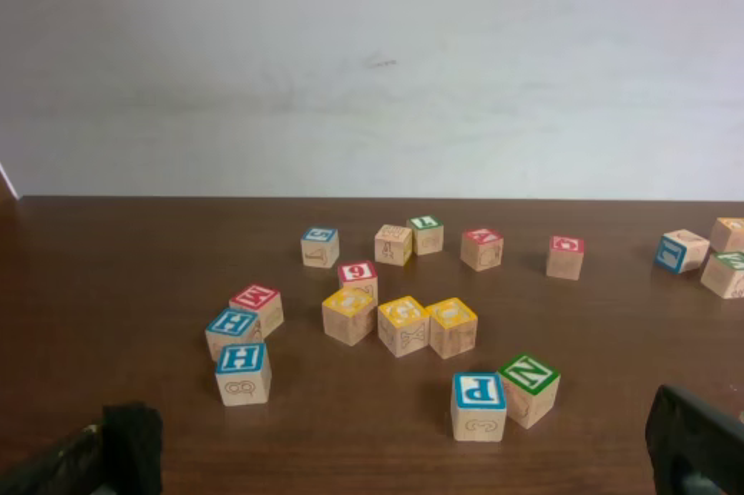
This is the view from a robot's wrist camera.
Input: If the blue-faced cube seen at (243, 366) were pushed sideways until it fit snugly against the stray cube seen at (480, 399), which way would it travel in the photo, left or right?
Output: Right.
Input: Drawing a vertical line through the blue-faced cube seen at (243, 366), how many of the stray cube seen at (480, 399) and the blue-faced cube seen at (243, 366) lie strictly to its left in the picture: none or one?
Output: None.
